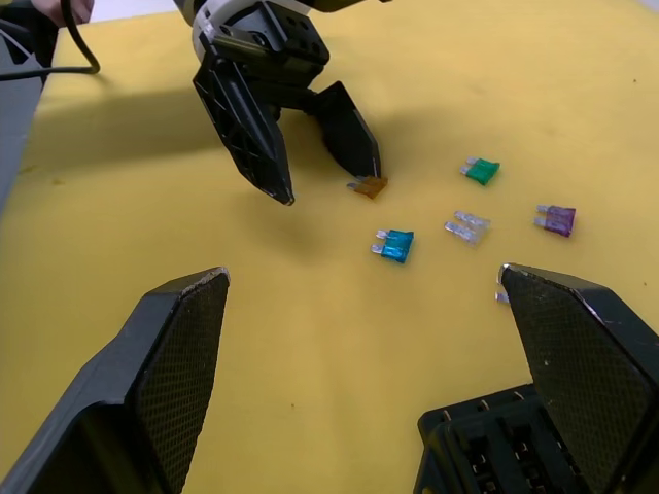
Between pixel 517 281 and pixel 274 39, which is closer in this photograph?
pixel 517 281

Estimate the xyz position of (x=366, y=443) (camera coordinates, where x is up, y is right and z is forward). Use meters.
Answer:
(-0.074, 0.013, 0.151)

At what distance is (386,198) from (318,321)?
88mm

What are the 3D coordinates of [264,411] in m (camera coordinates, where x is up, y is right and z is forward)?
(-0.065, -0.026, 0.159)

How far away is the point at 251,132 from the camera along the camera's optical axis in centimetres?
19.1

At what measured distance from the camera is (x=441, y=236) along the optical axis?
0.21 meters

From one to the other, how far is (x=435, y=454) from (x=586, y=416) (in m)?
0.07

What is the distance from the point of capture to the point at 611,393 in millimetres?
65

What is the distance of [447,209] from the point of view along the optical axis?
0.745ft

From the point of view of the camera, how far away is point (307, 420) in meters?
0.16

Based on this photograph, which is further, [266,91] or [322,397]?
[266,91]

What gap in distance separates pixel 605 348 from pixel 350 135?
0.20m

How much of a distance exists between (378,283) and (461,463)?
0.09 metres

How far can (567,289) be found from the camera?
77mm

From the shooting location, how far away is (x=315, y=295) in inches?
7.58

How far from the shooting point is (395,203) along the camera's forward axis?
9.05 inches
